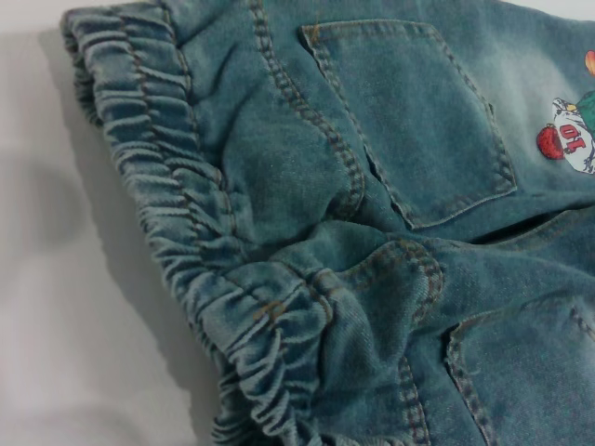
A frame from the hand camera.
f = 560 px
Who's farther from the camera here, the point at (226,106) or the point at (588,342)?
point at (588,342)
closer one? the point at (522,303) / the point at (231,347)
point at (231,347)
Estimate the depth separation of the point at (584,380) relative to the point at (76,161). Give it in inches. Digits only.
2.8
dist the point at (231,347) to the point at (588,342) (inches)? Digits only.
8.1
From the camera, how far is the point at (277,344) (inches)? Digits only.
7.1
